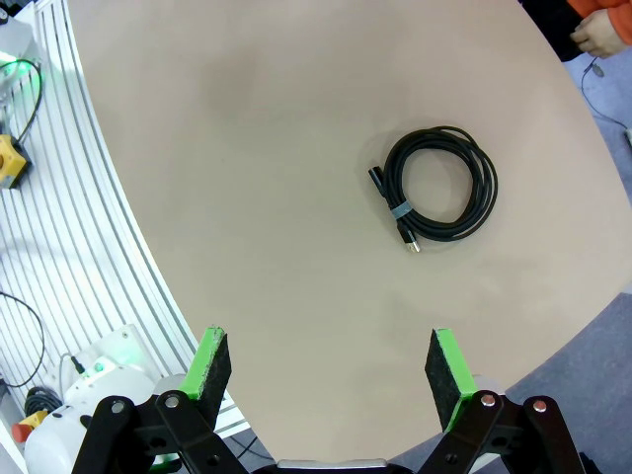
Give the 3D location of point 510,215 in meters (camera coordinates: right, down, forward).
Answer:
(0.224, -0.035, 0.376)

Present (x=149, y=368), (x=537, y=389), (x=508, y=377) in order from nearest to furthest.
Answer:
(x=508, y=377) < (x=149, y=368) < (x=537, y=389)

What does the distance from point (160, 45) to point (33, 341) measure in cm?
58.4

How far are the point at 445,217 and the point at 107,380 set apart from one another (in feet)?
1.714

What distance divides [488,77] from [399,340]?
33.4 centimetres

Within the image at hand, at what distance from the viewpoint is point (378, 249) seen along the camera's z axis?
0.377 m

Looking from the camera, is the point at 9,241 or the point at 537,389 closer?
the point at 9,241

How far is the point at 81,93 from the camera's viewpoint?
0.525 meters

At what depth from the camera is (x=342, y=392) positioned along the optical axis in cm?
37.6

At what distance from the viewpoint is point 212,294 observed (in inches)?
14.82

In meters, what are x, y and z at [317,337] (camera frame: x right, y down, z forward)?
(0.000, 0.098, 0.376)

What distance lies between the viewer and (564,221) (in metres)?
0.376

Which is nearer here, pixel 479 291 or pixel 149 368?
pixel 479 291

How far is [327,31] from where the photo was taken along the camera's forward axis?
1.238ft

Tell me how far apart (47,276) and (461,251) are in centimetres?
67.0

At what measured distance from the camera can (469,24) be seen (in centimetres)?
37.7

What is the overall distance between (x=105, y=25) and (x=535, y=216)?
24.82 inches

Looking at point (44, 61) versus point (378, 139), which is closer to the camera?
point (378, 139)

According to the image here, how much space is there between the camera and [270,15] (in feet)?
1.239

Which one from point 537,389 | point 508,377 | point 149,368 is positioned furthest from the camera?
point 537,389

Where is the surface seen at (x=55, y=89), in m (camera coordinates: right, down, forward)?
(-0.517, -0.309, 0.526)

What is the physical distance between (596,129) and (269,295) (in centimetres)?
49.4

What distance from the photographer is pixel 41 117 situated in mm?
526
